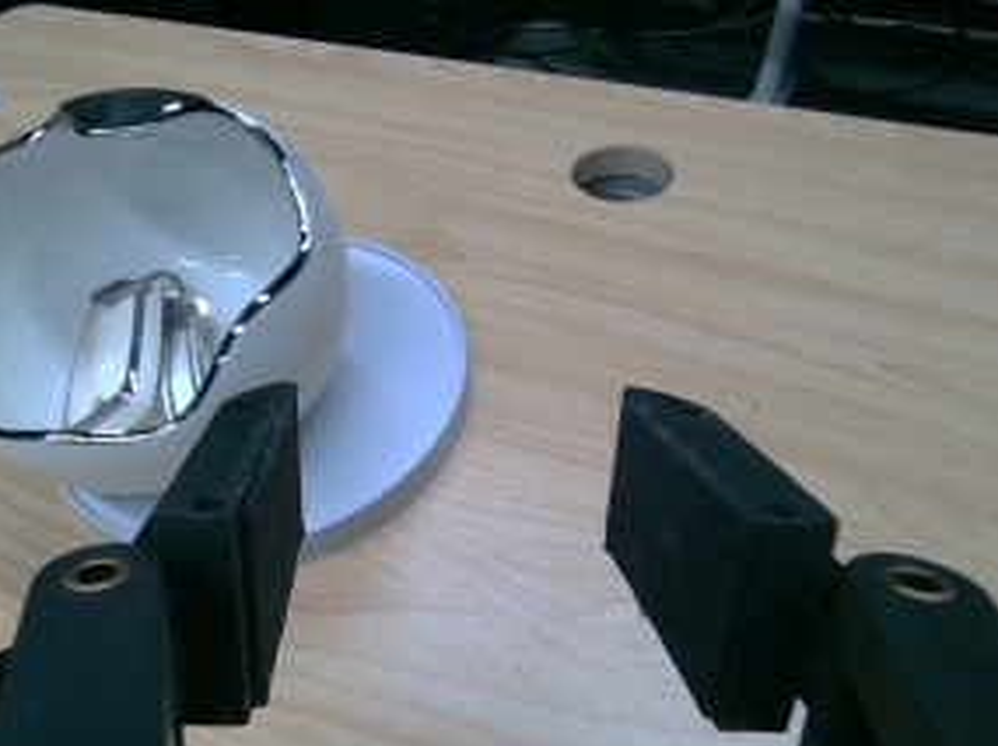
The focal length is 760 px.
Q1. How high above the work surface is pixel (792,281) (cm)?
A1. Around 0.0 centimeters.

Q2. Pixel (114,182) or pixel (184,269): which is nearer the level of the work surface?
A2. Pixel (184,269).

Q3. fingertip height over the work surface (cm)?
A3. Around 13.4 centimeters.

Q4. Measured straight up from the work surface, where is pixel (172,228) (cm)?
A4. Around 5.6 centimeters.

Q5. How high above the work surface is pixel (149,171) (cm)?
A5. Around 8.2 centimeters.

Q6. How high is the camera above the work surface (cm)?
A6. Around 22.5 centimeters.

